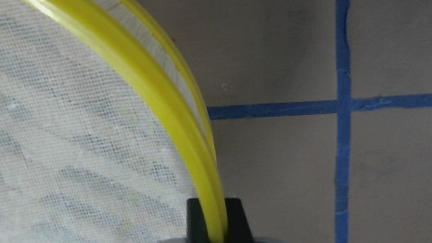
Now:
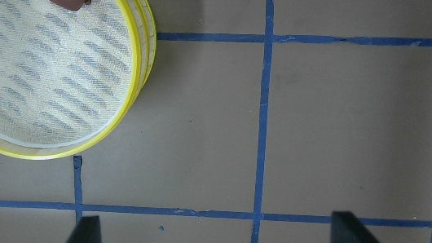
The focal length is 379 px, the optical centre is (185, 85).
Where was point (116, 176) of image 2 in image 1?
out of view
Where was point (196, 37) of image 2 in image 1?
[220, 112]
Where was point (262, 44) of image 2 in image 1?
[334, 116]
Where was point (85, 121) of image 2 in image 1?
out of view
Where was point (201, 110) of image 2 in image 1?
hidden
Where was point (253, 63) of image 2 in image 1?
[320, 147]
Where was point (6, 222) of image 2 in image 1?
out of view
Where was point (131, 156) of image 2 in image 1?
out of view
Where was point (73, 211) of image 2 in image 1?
out of view
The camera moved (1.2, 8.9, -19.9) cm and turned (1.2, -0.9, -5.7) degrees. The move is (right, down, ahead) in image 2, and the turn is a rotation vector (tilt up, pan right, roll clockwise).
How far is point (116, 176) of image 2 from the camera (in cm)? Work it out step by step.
In image 1: out of view, so can't triangulate
Depth ~ 51.3 cm
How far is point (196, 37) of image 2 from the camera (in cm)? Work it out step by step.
In image 1: (220, 112)
Lens distortion: small
Without the rotation = (220, 112) rotated by (-1.2, 0.9, 5.7) degrees = (223, 124)
Disparity in y = 124 - 37 = 87 px
Pixels from centre = 124 - 85 = 39 px
Depth = (focal length * move down - pixels from centre * move ahead) / disparity = (379 * 8.9 - 39 * (-19.9)) / 87 = (3373.1 - (-776.1)) / 87 = 4149.2 / 87 = 47.7 cm
